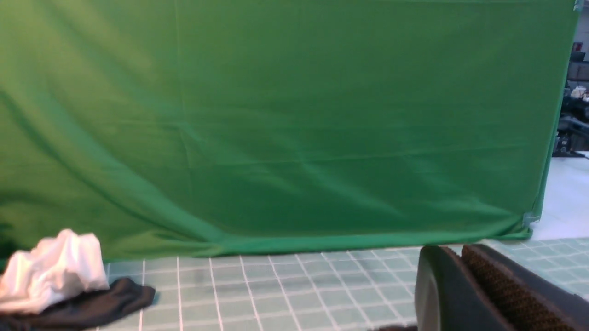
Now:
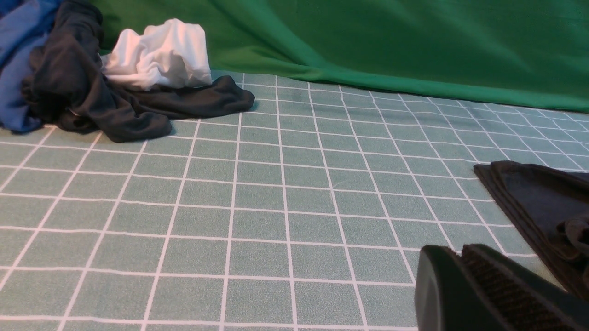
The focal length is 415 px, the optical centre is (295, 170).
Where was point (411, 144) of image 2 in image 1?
[310, 315]
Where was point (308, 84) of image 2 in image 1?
[210, 261]
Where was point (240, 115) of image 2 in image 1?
[141, 313]
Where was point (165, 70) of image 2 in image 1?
[60, 286]
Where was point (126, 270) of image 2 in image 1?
out of view
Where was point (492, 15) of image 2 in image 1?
[362, 181]
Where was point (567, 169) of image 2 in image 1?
hidden
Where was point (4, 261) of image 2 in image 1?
out of view
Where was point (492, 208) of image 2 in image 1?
out of view
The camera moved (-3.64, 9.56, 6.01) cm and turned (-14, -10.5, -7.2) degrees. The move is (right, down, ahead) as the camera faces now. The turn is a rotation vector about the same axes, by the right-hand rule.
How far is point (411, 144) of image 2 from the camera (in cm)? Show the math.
In image 1: (310, 315)
Lens distortion: small
With the camera's turn undone = (310, 315) rotated by (14, 10.5, 7.2) degrees = (373, 215)
Shift in y = 215 − 144 = 71 px
Pixels from centre = 215 − 170 = 45 px
Depth = (focal length × move down − pixels from centre × move ahead) / shift = (415 × 9.56 − 45 × 6.01) / 71 = (3967.4 − 270.45) / 71 = 3696.95 / 71 = 52.1 cm
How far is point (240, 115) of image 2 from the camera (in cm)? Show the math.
In image 1: (141, 313)
Lens distortion: small
With the camera's turn undone = (141, 313) rotated by (14, 10.5, 7.2) degrees = (219, 189)
Shift in y = 189 − 115 = 74 px
Pixels from centre = 189 − 170 = 19 px
Depth = (focal length × move down − pixels from centre × move ahead) / shift = (415 × 9.56 − 19 × 6.01) / 74 = (3967.4 − 114.19) / 74 = 3853.21 / 74 = 52.1 cm
